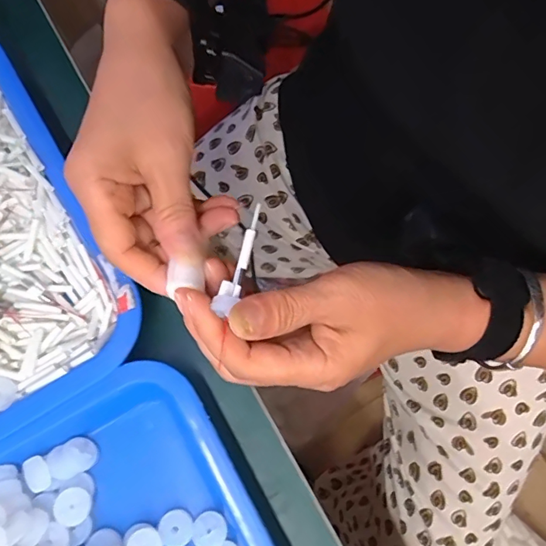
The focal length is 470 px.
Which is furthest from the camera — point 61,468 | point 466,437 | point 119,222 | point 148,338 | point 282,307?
point 466,437

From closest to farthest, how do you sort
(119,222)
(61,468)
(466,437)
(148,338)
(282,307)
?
(282,307), (119,222), (61,468), (148,338), (466,437)

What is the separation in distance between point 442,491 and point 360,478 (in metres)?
0.237

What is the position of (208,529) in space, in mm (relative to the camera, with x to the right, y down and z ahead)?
(-39, 157, 284)

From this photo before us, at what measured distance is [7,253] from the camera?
0.321 m

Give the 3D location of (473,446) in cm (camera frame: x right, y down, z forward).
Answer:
(20.8, 18.0, 48.3)

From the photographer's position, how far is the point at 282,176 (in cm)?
51.3

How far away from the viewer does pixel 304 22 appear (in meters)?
0.672

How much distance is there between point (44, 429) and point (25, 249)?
123mm

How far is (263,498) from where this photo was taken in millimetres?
294

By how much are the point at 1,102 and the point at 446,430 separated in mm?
507

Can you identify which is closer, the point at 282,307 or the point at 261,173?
the point at 282,307

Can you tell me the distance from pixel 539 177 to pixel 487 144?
0.122ft

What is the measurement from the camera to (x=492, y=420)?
47.8 cm

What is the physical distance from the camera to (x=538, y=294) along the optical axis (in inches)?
10.32

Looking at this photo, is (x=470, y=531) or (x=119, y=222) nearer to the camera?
(x=119, y=222)

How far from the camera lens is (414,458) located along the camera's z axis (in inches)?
20.52

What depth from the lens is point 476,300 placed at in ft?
0.816

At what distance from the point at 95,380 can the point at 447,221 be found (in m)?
0.239

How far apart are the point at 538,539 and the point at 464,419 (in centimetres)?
56.4

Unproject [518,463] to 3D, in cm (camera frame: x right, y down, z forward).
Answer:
(25.9, 20.1, 49.1)

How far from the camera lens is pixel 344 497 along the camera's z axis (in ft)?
2.282

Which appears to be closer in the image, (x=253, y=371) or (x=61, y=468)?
(x=253, y=371)
